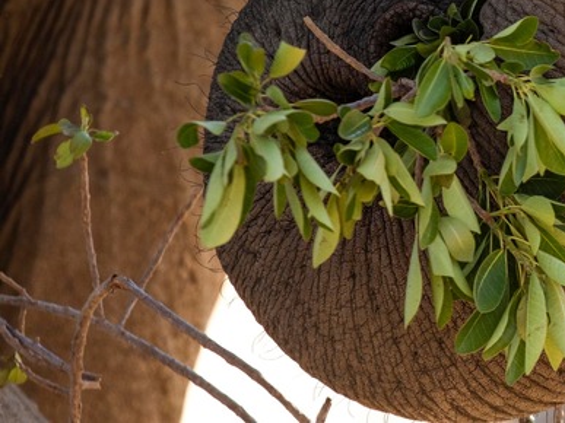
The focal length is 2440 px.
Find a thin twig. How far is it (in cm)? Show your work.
Pixel: (89, 226)
Edges: (83, 153), (100, 314)
Apparent size = √((100 - 83)² + (314 - 153)²) = 162 px
True size ≈ 14.2 cm
Depth = focal length · true size / apparent size = 2440 · 14.2 / 162 = 213.9 cm
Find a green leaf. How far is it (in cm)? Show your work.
Pixel: (535, 323)
Edges: (532, 371), (535, 276)
Apparent size = √((535 - 532)² + (371 - 276)²) = 95 px
True size ≈ 6.5 cm
Depth = focal length · true size / apparent size = 2440 · 6.5 / 95 = 166.9 cm
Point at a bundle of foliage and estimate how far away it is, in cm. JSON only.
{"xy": [421, 174], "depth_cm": 170.2}
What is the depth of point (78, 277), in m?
2.770
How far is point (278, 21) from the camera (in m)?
1.974
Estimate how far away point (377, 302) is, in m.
1.862
